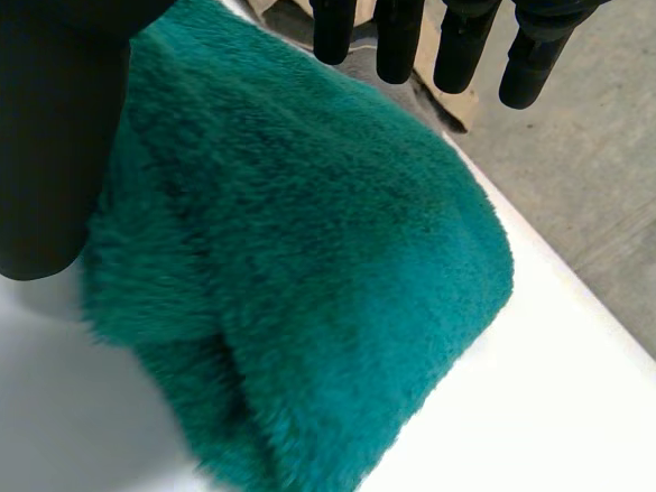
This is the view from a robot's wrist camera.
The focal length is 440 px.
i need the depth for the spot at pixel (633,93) Approx. 613mm
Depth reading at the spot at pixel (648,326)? Approx. 583mm
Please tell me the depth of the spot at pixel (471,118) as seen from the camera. Approx. 586mm
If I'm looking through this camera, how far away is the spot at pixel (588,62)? Approx. 651mm
